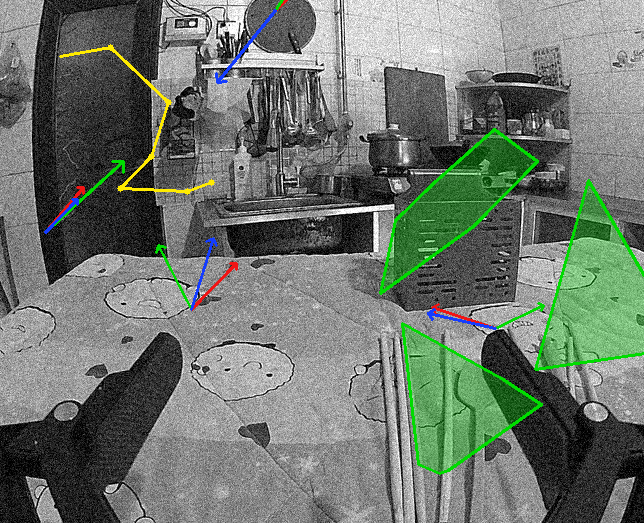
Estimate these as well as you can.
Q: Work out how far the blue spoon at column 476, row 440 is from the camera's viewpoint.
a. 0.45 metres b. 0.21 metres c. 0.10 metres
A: b. 0.21 metres
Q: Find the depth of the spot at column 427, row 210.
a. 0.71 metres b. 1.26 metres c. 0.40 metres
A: c. 0.40 metres
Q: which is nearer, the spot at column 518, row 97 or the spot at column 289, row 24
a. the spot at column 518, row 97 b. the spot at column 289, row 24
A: b. the spot at column 289, row 24
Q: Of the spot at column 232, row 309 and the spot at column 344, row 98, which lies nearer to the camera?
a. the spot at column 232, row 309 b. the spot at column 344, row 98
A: a. the spot at column 232, row 309
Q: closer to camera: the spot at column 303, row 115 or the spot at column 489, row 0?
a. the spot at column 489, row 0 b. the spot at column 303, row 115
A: b. the spot at column 303, row 115
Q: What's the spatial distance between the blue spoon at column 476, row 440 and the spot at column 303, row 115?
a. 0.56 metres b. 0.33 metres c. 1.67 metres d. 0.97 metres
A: c. 1.67 metres
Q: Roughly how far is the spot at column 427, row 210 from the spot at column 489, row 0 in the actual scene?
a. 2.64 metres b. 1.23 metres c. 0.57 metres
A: a. 2.64 metres
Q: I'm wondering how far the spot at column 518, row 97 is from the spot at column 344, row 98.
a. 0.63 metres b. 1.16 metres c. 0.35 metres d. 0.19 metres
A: b. 1.16 metres
